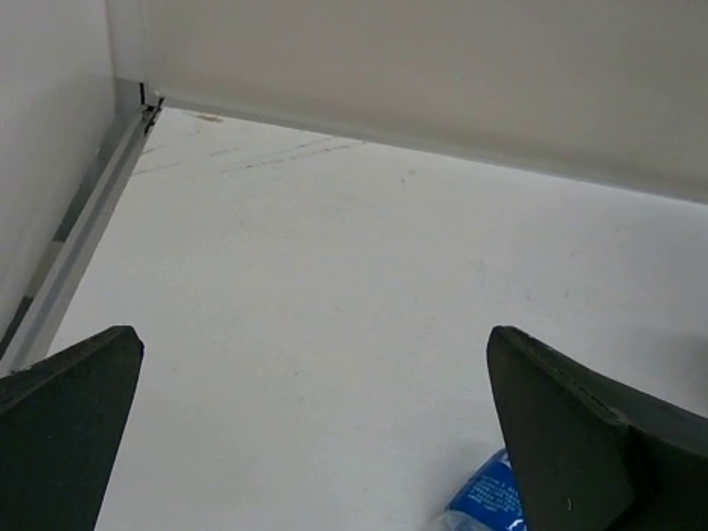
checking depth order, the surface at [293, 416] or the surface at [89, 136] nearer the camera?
The surface at [293, 416].
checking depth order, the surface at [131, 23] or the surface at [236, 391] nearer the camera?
The surface at [236, 391].
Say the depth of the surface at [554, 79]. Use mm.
693 millimeters.
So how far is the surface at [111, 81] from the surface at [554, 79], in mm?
529 millimeters.
